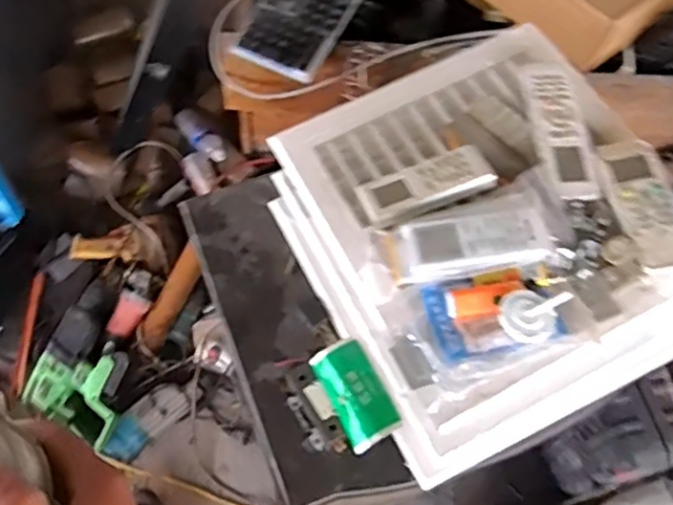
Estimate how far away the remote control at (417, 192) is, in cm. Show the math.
Edge pixels: (362, 210), (489, 163)
Physical span across the view ≈ 12.9 cm
Apparent span = √((489 − 362)² + (210 − 163)²) = 135 px
Focal length ≈ 640 px
Distance = focal length × physical span / apparent span = 640 × 12.9 / 135 = 61.2 cm
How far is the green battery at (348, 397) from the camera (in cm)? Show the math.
Edge pixels: (331, 345), (380, 441)
Physical span across the view ≈ 9.2 cm
Apparent span = √((380 − 331)² + (441 − 345)²) = 108 px
Distance = focal length × physical span / apparent span = 640 × 9.2 / 108 = 54.5 cm
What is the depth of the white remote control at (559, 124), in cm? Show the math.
Edge pixels: (543, 64), (577, 200)
Physical span across the view ≈ 14.0 cm
Apparent span = √((577 − 543)² + (200 − 64)²) = 140 px
Distance = focal length × physical span / apparent span = 640 × 14.0 / 140 = 64.0 cm
